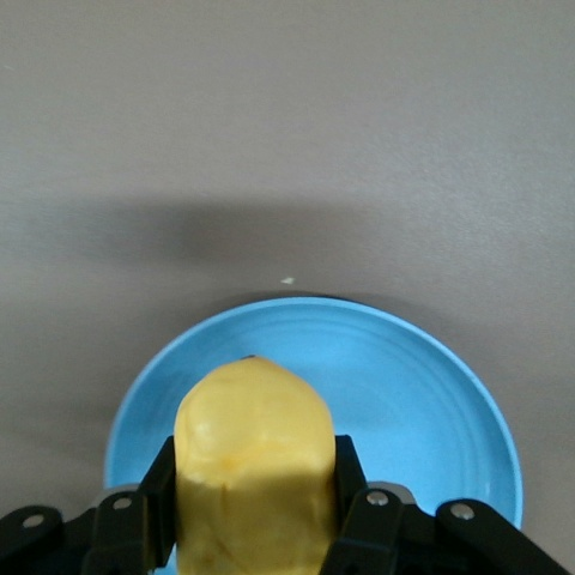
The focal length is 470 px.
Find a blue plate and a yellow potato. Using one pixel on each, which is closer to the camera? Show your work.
Blue plate: at (427, 428), depth ≈ 23.1 cm
Yellow potato: at (254, 425), depth ≈ 13.4 cm
Depths: 13.4 < 23.1
Closer to the camera: yellow potato
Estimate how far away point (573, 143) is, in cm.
21.0
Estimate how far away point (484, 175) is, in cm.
21.5
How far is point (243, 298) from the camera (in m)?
0.23
